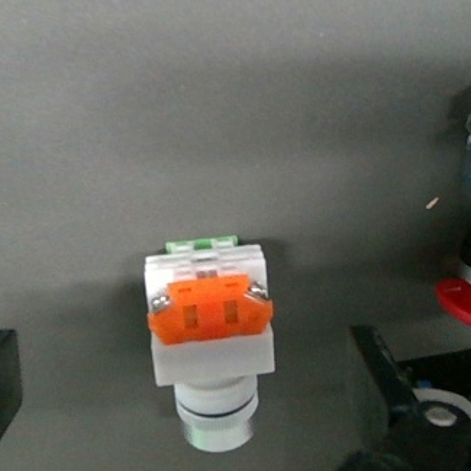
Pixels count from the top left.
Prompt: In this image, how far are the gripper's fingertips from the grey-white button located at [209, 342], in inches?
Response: 0.4 inches.

